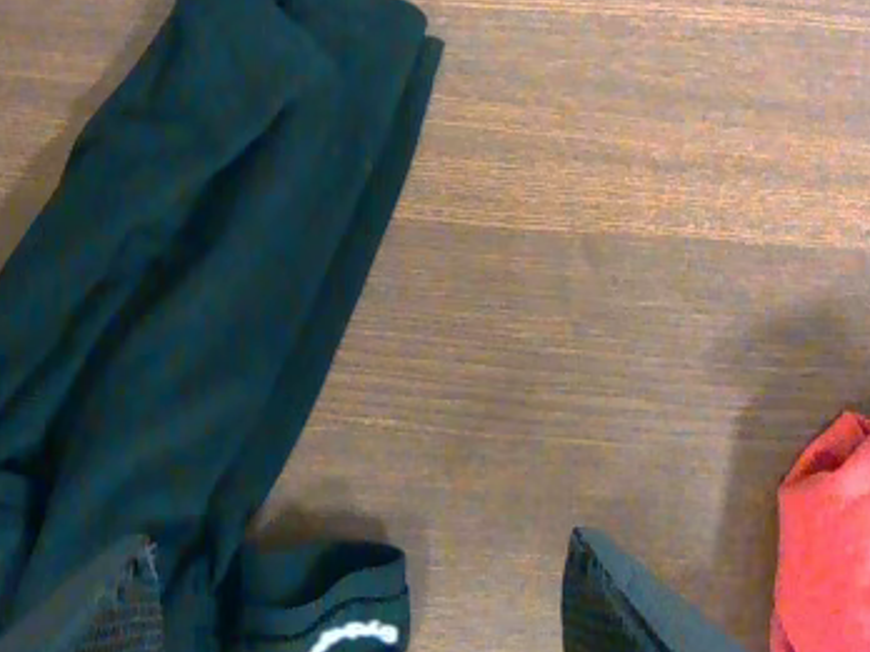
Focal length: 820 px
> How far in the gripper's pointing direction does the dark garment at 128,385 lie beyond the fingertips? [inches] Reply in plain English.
To be level with the dark garment at 128,385, the gripper must still advance 9.2 in.
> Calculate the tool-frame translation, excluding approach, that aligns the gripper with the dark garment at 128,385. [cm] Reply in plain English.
The alignment correction needed for the dark garment at 128,385 in the tool frame is 10.6 cm to the left and 12.7 cm down.
